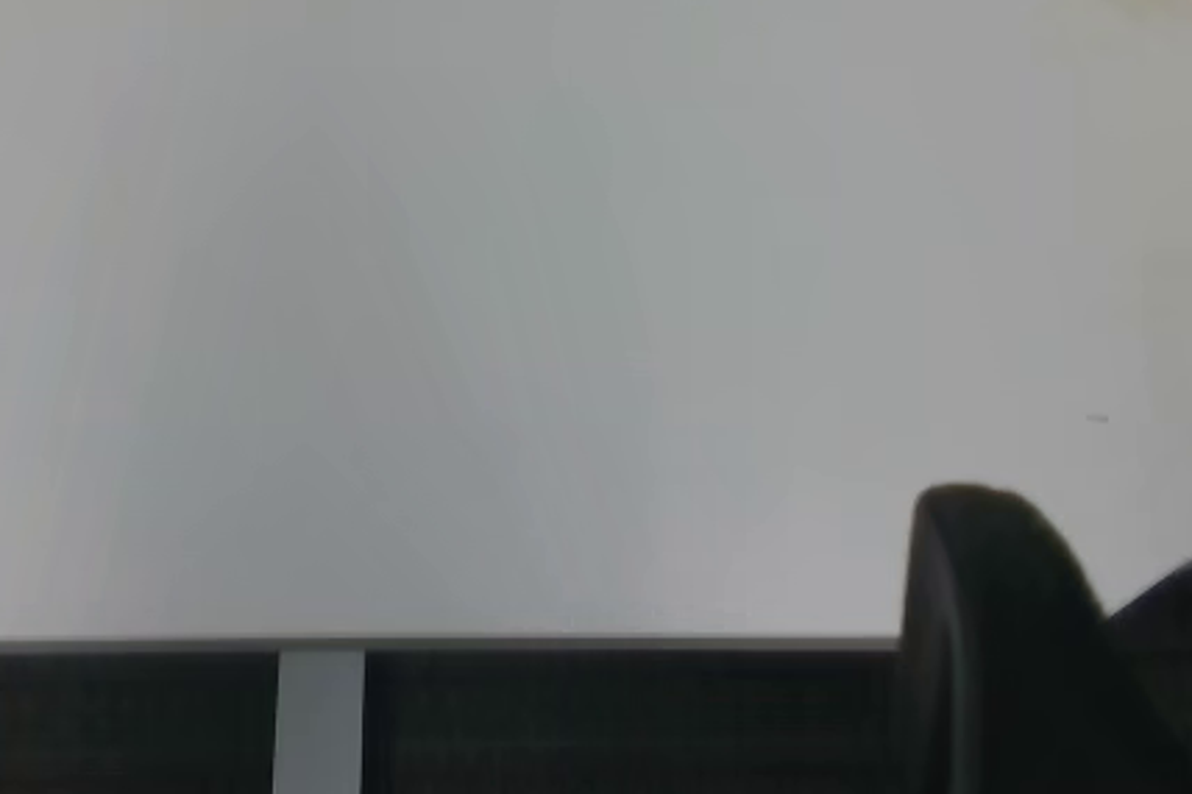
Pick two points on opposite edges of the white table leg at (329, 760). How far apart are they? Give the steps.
Physical span ≈ 6.9 cm
Opposite edges: (275, 759), (361, 761)
Apparent span = √((361 - 275)² + (761 - 759)²) = 86 px
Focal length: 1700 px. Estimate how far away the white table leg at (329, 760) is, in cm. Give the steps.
Depth = focal length × physical span / apparent span = 1700 × 6.9 / 86 = 136.4 cm
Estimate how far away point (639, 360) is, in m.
0.500
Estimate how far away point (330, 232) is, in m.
0.520
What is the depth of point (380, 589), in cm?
47.1
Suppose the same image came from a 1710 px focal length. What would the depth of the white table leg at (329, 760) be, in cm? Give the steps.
Depth = focal length × physical span / apparent span = 1710 × 6.9 / 86 = 137.2 cm
